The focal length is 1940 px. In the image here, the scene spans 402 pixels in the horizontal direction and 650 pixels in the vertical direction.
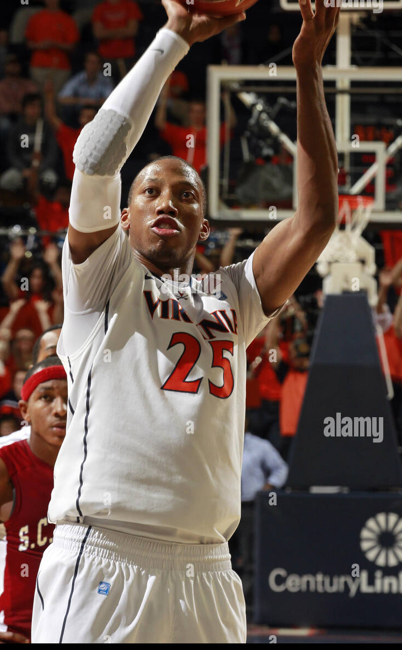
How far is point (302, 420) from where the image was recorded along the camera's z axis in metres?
11.7

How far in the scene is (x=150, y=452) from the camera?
4.56 m

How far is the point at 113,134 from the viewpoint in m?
4.53

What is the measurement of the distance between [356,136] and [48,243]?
3460 mm

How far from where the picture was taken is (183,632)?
14.9 feet

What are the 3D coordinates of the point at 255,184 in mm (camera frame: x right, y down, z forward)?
(388, -1013, 13901)

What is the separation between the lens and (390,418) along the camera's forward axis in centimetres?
1156

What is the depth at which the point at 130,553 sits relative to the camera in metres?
4.62

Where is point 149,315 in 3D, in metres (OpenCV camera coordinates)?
(-0.13, -0.02, 4.86)

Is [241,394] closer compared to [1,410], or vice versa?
[241,394]

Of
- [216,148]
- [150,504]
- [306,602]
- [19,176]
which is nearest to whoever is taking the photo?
[150,504]

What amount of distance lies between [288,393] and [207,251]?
2.56 metres

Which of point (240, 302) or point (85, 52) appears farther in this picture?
point (85, 52)

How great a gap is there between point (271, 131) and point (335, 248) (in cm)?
135

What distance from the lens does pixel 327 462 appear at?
11581 millimetres

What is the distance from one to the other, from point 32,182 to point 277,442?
16.5 feet

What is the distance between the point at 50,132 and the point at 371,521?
8.85 metres

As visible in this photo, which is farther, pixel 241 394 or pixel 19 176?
pixel 19 176

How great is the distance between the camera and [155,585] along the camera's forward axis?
15.0ft

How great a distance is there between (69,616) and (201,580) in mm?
376

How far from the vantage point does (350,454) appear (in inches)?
455

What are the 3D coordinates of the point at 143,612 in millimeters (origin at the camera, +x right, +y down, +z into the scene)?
(-134, 669, 4501)

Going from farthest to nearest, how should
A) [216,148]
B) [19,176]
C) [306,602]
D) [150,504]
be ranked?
[19,176] > [216,148] > [306,602] > [150,504]
